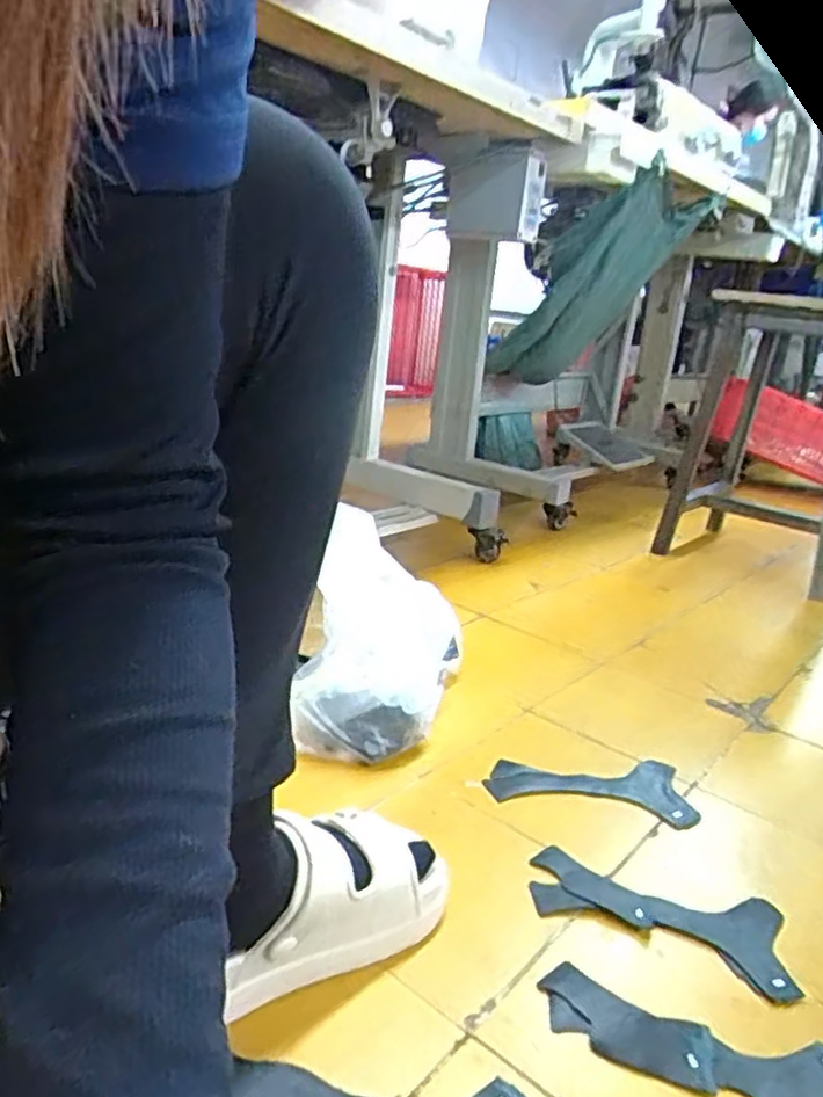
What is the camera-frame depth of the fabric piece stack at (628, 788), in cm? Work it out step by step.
Edges: (482, 782), (700, 815)
True size across the line of sight ≈ 22.2 cm
Size in the image = √((700 − 482)² + (815 − 782)²) = 220 px
Focal length ≈ 780 px
Distance from the camera = focal length × true size ÷ size in the image = 780 × 22.2 ÷ 220 = 78.7 cm
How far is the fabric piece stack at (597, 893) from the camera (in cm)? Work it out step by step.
Edges: (528, 889), (802, 992)
True size across the line of sight ≈ 23.1 cm
Size in the image = √((802 − 528)² + (992 − 889)²) = 293 px
Distance from the camera = focal length × true size ÷ size in the image = 780 × 23.1 ÷ 293 = 61.5 cm
